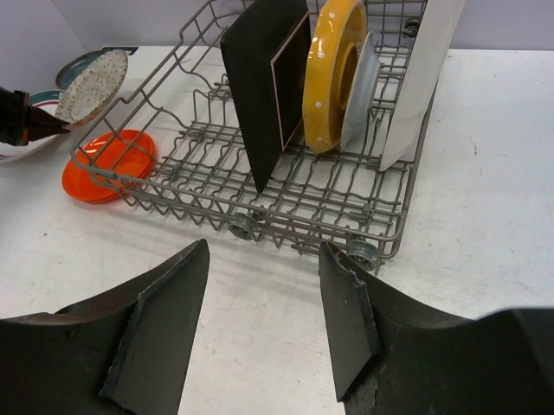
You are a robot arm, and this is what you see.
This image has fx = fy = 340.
> Is the yellow scalloped plate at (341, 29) positioned to the left or right of the gripper in this frame?
That's right.
> if the hand moves 20 inches straight ahead, does it still fall short of the dish rack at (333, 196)
(yes/no)
No.
> Can you see if the dish rack is left of the fingertips? (yes/no)
No.
